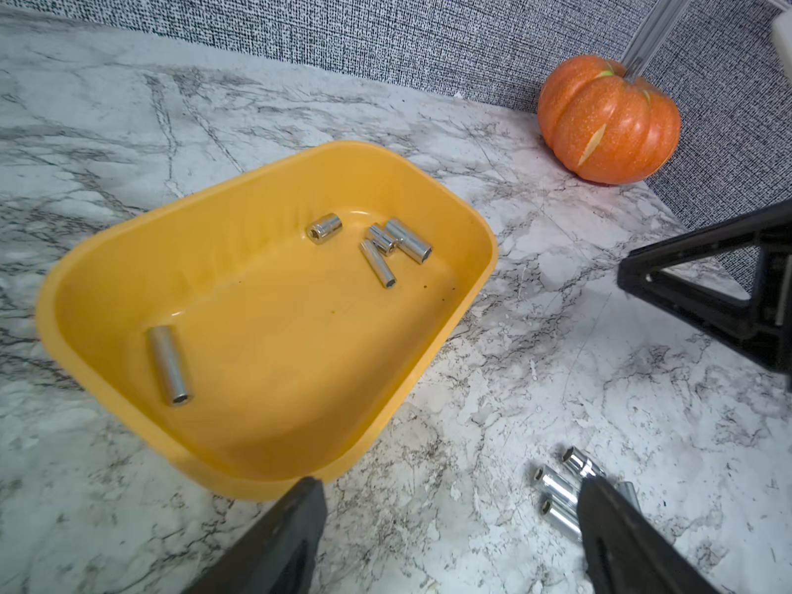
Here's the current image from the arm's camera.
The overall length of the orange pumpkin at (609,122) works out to 20.2 cm.
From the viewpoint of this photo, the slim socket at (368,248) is 27.5 cm away.
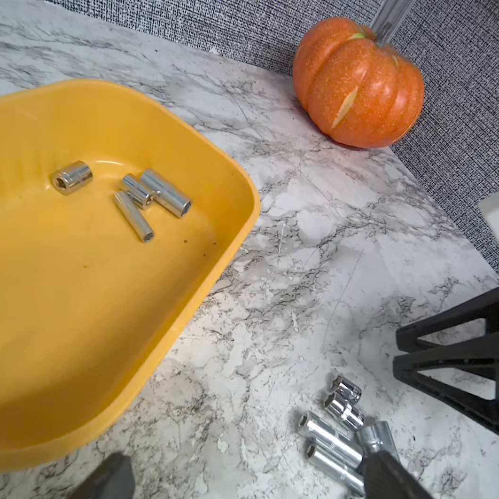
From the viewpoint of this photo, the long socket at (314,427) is 21.3 cm away.
